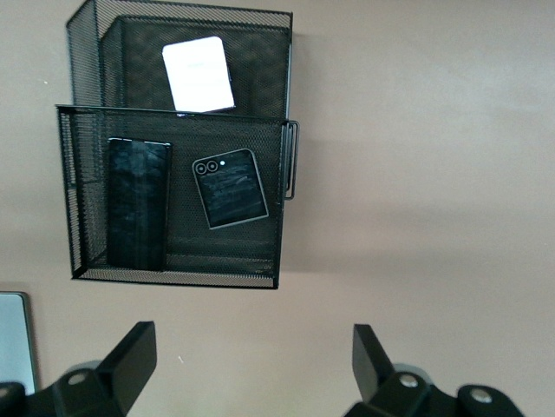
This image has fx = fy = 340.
fingertips to the phone at <140, 164>, full move in tool frame pls
(Unit: centimeters)
left: 15.4, up: 8.6, forward: 25.0
